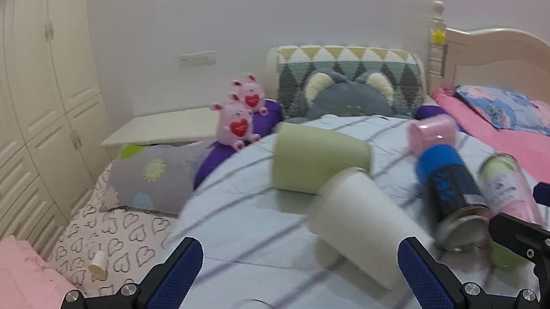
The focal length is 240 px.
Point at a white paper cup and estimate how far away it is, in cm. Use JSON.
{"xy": [351, 213], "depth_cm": 17.0}
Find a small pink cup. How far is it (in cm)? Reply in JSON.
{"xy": [434, 130], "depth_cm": 29.6}
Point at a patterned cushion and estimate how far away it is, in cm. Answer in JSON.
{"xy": [296, 63], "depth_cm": 97.0}
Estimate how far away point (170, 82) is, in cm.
122.0
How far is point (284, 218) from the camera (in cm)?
24.4
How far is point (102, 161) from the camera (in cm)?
134.5
